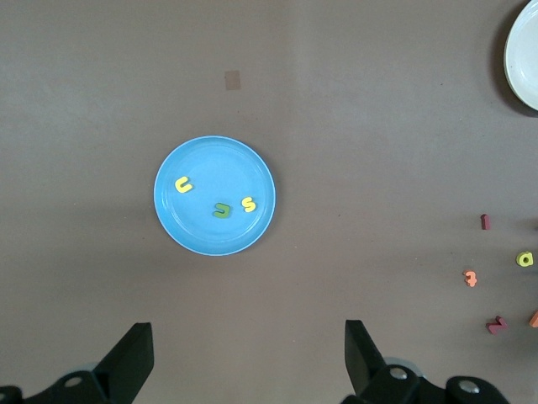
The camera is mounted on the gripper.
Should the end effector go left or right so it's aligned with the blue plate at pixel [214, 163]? left
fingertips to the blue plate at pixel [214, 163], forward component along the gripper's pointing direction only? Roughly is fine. 387 mm
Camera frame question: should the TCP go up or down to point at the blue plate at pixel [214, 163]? up
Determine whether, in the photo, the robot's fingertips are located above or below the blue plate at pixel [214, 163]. below
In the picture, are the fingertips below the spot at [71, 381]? no
